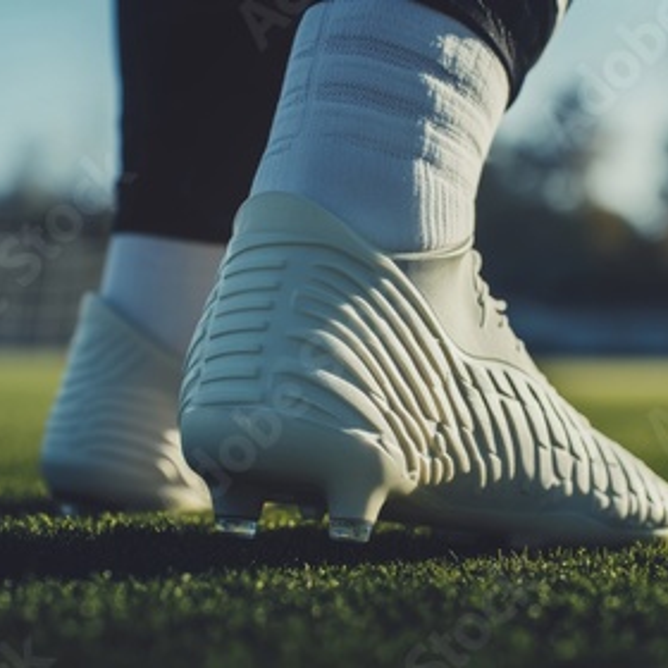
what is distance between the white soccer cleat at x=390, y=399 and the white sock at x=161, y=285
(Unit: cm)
about 14.4cm
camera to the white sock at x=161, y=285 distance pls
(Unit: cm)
about 101.6cm
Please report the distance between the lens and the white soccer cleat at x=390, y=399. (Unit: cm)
about 95.0cm
